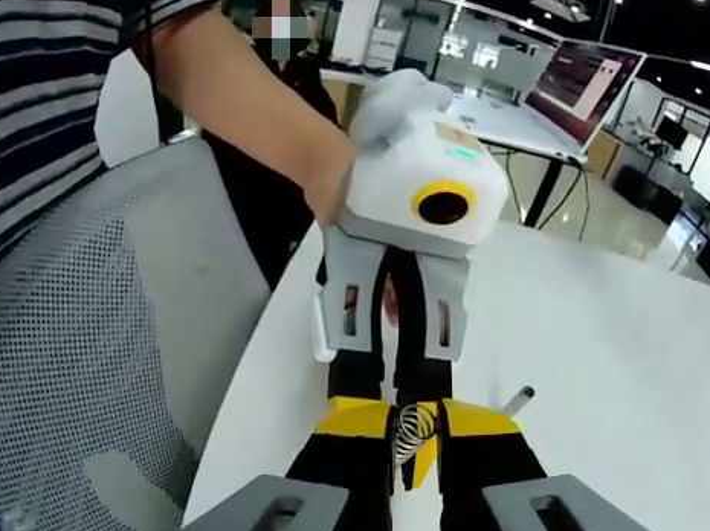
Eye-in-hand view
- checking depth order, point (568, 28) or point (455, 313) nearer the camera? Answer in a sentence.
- Point (455, 313) is closer.
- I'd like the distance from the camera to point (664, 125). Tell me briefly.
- Depth: 259.8 cm.
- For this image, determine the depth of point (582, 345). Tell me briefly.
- About 31.2 cm from the camera.
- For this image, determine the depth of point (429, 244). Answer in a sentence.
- The camera is 16.7 cm from point (429, 244).
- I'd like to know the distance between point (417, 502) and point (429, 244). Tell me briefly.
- About 18.2 cm, straight-line.
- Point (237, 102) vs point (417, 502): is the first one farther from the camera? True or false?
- true
